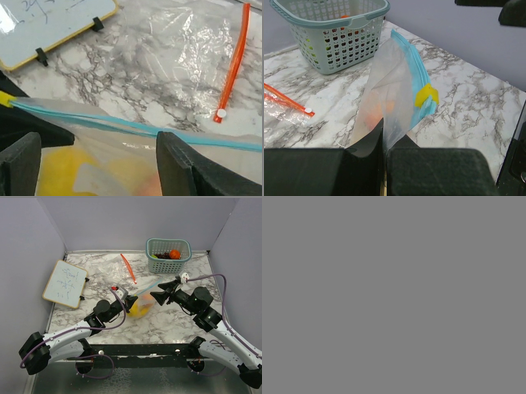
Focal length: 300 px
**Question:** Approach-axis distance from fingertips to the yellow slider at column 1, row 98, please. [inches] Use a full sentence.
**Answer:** Looking down the gripper's axis, the fingertips are behind the yellow slider at column 1, row 98 by 2.8 inches.

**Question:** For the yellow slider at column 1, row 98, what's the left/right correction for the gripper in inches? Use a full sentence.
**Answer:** Measured sideways from the fingers, the position of the yellow slider at column 1, row 98 is 3.1 inches left.

